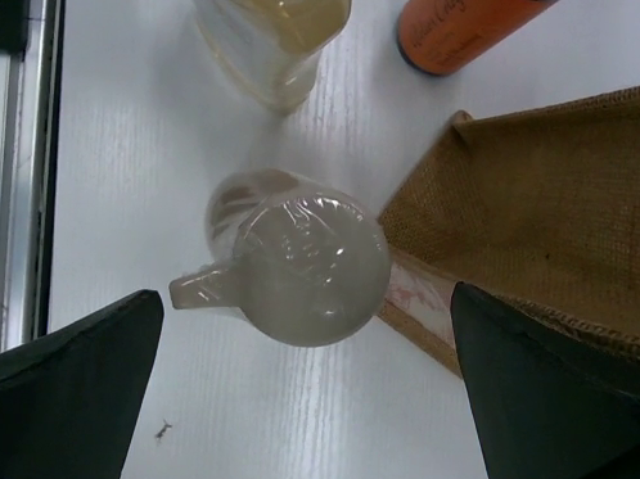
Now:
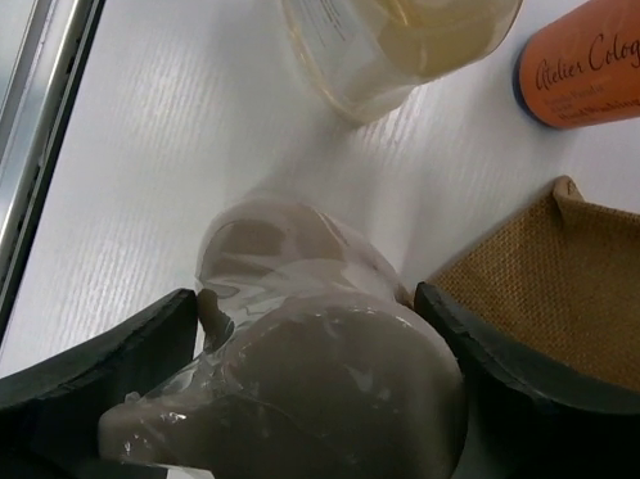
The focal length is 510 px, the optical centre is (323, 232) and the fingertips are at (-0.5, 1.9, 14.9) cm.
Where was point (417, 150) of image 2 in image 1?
[339, 120]
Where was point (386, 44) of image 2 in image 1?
[273, 37]
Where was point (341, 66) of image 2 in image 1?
[254, 65]
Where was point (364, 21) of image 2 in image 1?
[255, 26]
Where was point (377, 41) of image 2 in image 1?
[267, 37]
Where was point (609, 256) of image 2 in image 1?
[498, 156]
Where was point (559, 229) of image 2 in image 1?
[464, 150]
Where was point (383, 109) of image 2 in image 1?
[299, 92]
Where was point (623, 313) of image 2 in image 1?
[513, 192]
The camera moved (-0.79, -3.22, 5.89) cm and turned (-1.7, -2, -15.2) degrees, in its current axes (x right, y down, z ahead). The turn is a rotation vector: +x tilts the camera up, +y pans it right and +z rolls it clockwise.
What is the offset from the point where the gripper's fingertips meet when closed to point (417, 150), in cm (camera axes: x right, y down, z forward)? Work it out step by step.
In image 1: (339, 120)
Lens distortion: small
Without the rotation = (339, 120) rotated by (1.7, 2, 15.2) degrees = (388, 114)
Parallax in y = 114 - 150 = -36 px
Pixels from centre = 114 - 232 = -118 px
Depth = (focal length * move down - pixels from centre * move ahead) / parallax = (510 * (-3.22) - (-118) * 5.89) / (-36) = (-1642.2 - (-695.02)) / (-36) = -947.18 / (-36) = 26.3 cm
Right of the camera = (x - centre x) * depth / focal length = (417 - 323) * 26.3 / 510 = 4.8 cm
Down from the camera = (y - centre y) * depth / focal length = (150 - 232) * 26.3 / 510 = -4.2 cm
From the fingertips = (right, down, depth) - fingertips = (4.8, -4.2, 26.3) - (-0.5, 1.9, 14.9) = (5.3, -6.1, 11.4) cm
Between the fingers? no
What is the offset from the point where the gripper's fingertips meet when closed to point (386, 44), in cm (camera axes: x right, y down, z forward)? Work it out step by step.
In image 1: (273, 37)
Lens distortion: small
Without the rotation = (273, 37) rotated by (1.7, 2, 15.2) degrees = (346, 16)
Parallax in x = 346 - 386 = -40 px
Pixels from centre = 346 - 323 = 23 px
Depth = (focal length * move right - pixels from centre * move ahead) / parallax = (510 * (-0.79) - 23 * 5.89) / (-40) = (-402.9 - 135.47) / (-40) = -538.37 / (-40) = 13.5 cm
Right of the camera = (x - centre x) * depth / focal length = (386 - 323) * 13.5 / 510 = 1.7 cm
Down from the camera = (y - centre y) * depth / focal length = (44 - 232) * 13.5 / 510 = -5.0 cm
From the fingertips = (right, down, depth) - fingertips = (1.7, -5.0, 13.5) - (-0.5, 1.9, 14.9) = (2.2, -6.9, -1.4) cm
Between the fingers? no
